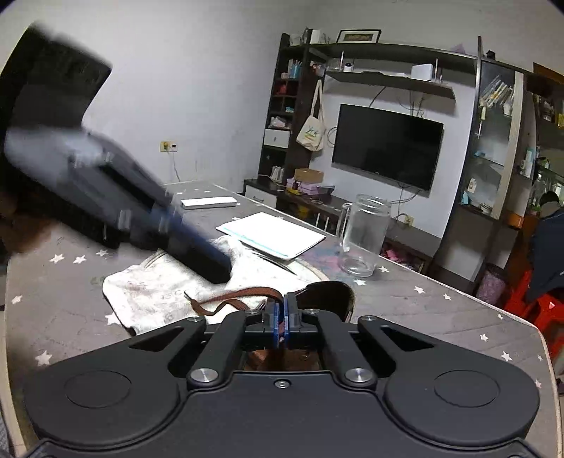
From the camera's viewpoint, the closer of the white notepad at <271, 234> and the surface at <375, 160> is the white notepad at <271, 234>.
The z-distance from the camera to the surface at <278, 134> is 2.58 meters.
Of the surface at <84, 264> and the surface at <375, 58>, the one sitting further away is the surface at <375, 58>.
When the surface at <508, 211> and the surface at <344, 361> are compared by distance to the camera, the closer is the surface at <344, 361>.
